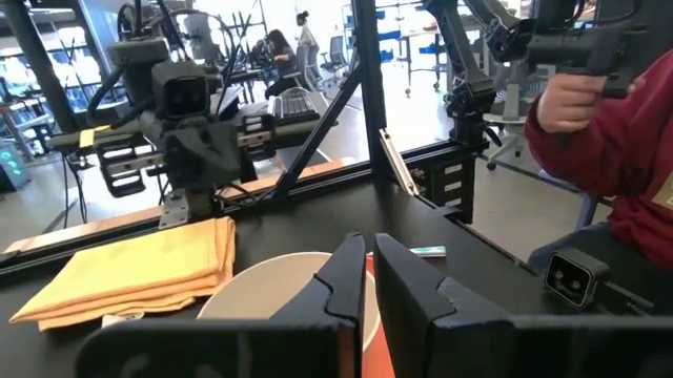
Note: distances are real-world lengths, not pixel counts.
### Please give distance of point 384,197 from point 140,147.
Roughly 40.4 centimeters

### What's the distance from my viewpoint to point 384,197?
Roughly 62.5 centimeters

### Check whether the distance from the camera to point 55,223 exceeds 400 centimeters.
No

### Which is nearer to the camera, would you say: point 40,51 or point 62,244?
Point 62,244

